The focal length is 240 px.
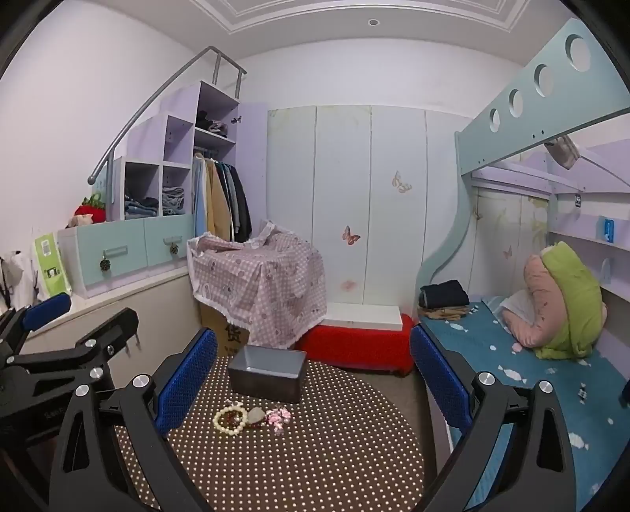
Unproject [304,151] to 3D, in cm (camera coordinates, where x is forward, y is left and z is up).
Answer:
(166.4, 4.2, 82.0)

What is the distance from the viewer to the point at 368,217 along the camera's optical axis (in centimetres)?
164.7

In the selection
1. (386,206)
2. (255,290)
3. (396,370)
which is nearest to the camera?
(255,290)

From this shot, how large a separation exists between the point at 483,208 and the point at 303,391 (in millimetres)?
1694

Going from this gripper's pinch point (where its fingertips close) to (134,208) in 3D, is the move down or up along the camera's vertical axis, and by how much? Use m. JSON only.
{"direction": "up", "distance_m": 0.296}

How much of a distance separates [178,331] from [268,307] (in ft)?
1.731

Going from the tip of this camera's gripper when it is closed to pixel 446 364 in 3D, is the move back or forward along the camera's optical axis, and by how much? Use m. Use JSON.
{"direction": "back", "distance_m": 0.053}

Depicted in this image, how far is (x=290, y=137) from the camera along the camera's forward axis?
166.7 cm

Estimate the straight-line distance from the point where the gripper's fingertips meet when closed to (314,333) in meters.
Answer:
1.439

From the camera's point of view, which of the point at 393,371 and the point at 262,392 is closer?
the point at 262,392

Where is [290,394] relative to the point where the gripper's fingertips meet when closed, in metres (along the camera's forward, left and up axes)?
(0.282, 0.038, -0.211)

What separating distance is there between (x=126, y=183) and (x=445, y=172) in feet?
6.739

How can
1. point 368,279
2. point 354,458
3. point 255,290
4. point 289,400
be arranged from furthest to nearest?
point 368,279
point 255,290
point 289,400
point 354,458

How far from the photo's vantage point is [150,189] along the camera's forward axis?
107.3 cm

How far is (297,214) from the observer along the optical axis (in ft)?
5.802

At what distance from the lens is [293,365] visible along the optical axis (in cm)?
49.6

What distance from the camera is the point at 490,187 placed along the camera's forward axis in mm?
1323

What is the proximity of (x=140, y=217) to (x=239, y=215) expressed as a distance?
0.760m

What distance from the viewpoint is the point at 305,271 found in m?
1.451

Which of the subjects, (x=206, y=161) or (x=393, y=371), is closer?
(x=206, y=161)

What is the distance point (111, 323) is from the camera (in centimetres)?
10.4

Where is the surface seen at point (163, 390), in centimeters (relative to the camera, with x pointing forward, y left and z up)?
(6.4, 5.1, -4.4)

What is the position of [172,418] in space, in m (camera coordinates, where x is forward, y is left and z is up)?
(0.062, 0.048, -0.055)

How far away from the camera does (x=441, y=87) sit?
1.291m

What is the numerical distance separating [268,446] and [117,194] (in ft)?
3.739

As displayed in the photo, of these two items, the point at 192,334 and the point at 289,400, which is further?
the point at 192,334

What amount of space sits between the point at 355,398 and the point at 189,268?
1071mm
